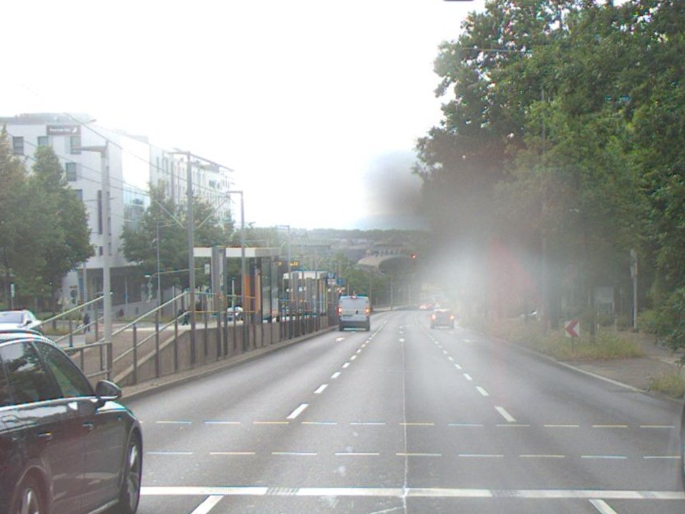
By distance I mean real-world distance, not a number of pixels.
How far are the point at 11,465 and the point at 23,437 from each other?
0.63 m

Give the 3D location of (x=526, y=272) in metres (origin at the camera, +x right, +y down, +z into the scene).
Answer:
(7.78, 0.60, 55.21)

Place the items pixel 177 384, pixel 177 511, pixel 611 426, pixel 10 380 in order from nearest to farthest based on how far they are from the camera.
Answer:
pixel 10 380
pixel 177 511
pixel 611 426
pixel 177 384

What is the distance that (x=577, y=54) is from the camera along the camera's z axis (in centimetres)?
2331

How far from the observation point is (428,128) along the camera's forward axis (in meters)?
53.5

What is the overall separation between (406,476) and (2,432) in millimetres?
6232

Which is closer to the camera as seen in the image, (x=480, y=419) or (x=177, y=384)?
(x=480, y=419)

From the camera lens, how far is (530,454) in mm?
14675

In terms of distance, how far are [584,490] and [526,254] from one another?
4530 centimetres

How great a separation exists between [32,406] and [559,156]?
124 feet

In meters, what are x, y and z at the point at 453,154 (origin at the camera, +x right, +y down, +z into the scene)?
(4.44, -3.89, 52.58)

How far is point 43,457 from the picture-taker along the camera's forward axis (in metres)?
7.27

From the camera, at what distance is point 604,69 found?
22139 millimetres

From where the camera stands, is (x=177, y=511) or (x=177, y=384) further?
(x=177, y=384)

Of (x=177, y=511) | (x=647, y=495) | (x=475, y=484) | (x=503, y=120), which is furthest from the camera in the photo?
(x=503, y=120)

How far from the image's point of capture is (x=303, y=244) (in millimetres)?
70528

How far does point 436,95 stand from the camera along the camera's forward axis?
181ft

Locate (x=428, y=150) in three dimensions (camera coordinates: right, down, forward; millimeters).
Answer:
(3629, -4277, 55627)

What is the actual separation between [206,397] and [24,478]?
681 inches

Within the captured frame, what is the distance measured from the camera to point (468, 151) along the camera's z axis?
5730cm

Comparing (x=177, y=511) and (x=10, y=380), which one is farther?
(x=177, y=511)

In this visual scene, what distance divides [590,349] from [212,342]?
13.3m

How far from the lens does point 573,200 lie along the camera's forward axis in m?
44.0
